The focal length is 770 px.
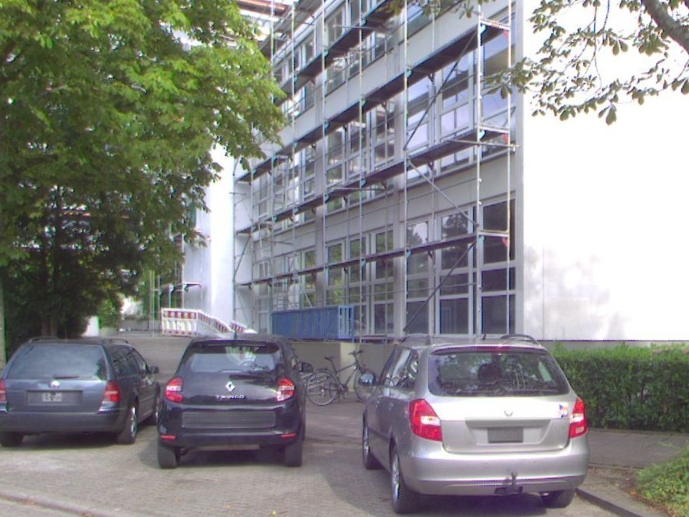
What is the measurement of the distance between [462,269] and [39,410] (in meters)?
9.73

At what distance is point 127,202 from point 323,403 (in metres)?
7.55

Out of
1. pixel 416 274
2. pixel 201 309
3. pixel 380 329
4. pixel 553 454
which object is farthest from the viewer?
pixel 201 309

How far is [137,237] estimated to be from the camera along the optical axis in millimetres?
19961

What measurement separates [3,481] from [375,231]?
14.4 meters

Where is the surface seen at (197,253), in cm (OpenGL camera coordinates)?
(-616, 14, -3419)

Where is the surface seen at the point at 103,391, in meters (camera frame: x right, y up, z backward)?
(-3.13, -1.70, -10.59)

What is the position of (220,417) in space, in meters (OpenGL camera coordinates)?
(-1.38, -1.74, -8.91)

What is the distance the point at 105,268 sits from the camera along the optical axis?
21.7m

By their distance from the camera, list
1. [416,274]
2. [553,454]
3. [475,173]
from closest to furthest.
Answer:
[553,454] < [475,173] < [416,274]

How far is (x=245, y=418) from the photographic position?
29.3 ft

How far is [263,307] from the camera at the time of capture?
31.9 metres

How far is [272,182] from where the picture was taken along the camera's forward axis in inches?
1207

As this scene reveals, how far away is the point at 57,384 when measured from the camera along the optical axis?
33.7 ft

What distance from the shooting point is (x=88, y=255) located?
21.2m

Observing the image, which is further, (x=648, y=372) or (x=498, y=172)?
(x=498, y=172)

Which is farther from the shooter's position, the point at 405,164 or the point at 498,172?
the point at 405,164

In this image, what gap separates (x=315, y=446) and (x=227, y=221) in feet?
70.7

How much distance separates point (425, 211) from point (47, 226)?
9863mm

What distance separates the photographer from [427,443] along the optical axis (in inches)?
231

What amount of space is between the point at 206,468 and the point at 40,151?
13092 mm

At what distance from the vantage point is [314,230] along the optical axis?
2597cm
